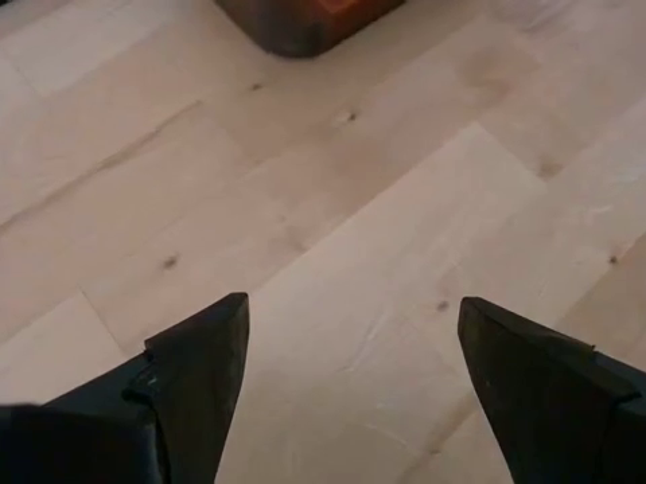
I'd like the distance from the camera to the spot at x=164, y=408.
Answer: Close to 62 mm.
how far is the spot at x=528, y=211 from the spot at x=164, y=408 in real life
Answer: It comes to 196 mm.
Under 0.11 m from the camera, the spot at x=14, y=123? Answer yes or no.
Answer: No.
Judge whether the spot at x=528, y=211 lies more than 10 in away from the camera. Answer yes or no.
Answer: No.
